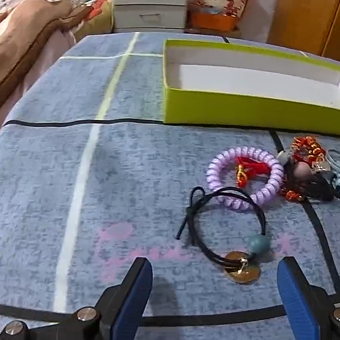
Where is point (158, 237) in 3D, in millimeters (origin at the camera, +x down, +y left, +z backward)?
(39, 8, -148)

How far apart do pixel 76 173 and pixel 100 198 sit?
0.030m

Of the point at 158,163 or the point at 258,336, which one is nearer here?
the point at 258,336

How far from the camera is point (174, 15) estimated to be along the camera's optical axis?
1209 millimetres

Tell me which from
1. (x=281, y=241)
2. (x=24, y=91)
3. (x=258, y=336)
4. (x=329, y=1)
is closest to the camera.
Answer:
(x=258, y=336)

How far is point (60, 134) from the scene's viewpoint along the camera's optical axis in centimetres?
20.8

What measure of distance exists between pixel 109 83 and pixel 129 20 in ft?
3.877

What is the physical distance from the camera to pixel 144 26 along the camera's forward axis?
1252 mm

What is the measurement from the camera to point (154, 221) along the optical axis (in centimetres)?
15.6

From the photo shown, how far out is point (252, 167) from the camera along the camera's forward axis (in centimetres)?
17.9

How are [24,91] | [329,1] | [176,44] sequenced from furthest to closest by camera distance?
[329,1]
[24,91]
[176,44]

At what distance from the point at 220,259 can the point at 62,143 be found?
0.150 meters

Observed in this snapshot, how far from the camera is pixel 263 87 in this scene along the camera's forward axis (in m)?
0.291

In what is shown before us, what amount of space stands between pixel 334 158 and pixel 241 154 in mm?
95

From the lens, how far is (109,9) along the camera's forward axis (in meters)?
1.162

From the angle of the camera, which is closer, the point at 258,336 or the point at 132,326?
the point at 132,326

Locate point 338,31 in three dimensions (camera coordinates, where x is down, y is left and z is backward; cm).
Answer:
(-63.9, -70.2, -86.4)

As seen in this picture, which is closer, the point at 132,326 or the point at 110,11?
the point at 132,326

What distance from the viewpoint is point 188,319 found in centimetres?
11.2

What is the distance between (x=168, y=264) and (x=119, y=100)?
0.571ft

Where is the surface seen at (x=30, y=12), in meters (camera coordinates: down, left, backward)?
(-0.515, 0.477, -0.659)

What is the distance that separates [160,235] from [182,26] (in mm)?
1378

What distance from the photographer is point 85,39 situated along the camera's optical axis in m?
0.402
